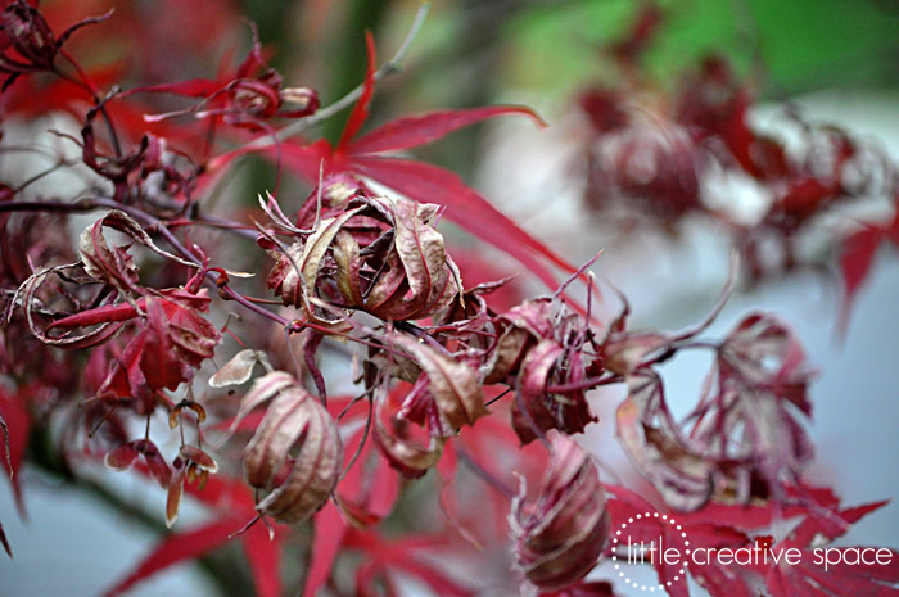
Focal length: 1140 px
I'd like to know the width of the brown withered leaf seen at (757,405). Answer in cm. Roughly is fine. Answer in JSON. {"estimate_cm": 2}
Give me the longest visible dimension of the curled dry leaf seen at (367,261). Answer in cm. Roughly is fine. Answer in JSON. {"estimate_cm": 3}
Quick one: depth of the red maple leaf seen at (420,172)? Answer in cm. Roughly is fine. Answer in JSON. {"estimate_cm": 24}
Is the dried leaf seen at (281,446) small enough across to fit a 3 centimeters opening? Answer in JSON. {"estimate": true}
